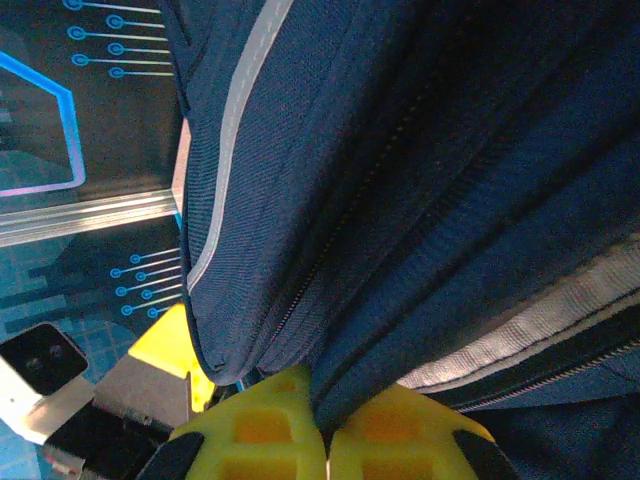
farther target (the surface at (30, 226), the surface at (190, 374)): The surface at (30, 226).
the surface at (441, 457) depth: 2 in.
the surface at (143, 176) depth value: 28 in.
